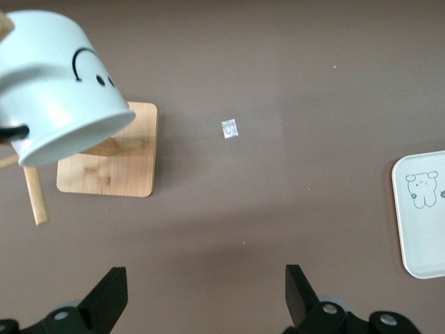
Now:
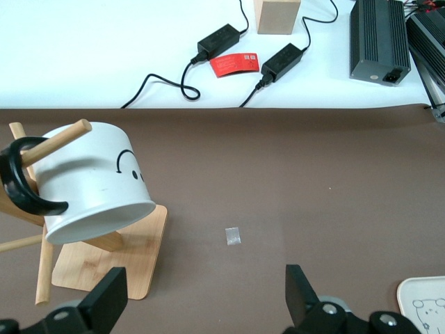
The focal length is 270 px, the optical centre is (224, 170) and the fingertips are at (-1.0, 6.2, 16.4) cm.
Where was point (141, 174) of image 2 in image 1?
[109, 78]
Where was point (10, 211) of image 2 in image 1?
out of view
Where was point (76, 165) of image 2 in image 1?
[21, 77]
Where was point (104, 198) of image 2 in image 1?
[69, 115]
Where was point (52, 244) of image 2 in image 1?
[34, 166]
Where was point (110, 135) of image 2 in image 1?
[54, 30]
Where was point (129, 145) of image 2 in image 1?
[85, 39]
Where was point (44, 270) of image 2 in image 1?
[34, 193]
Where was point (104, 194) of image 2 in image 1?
[68, 110]
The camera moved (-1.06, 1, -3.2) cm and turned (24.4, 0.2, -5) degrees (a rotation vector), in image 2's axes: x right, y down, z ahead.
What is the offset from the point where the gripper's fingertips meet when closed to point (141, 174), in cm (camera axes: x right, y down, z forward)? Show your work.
Match in image 1: (109, 78)
Lens distortion: small
With the camera's turn undone = (109, 78) rotated by (-24.4, -0.2, 5) degrees = (117, 187)
Parallax in x = 117 - 141 = -24 px
Pixels from centre = 117 - 224 = -107 px
Depth = (focal length * move right - pixels from centre * move ahead) / parallax = (270 * (-1.06) - (-107) * (-3.2)) / (-24) = (-286.2 - 342.4) / (-24) = -628.6 / (-24) = 26.2 cm
Right of the camera = (x - centre x) * depth / focal length = (141 - 224) * 26.2 / 270 = -8.1 cm
Down from the camera = (y - centre y) * depth / focal length = (174 - 170) * 26.2 / 270 = 0.4 cm
Offset = (right, down, depth) - fingertips = (-8.1, 0.4, 26.2) - (-1.0, 6.2, 16.4) = (-7.1, -5.8, 9.8) cm
Would closing now pinch that exact spot? no
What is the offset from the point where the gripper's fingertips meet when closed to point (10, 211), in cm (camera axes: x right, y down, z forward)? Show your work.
Match in image 1: out of view, so can't triangulate
Estimated depth: about 22.8 cm
Right of the camera: about -18.3 cm
Down from the camera: about 3.6 cm
Offset = (right, down, depth) - fingertips = (-18.3, 3.6, 22.8) - (-1.0, 6.2, 16.4) = (-17.3, -2.6, 6.4) cm
Would closing now pinch that exact spot? no
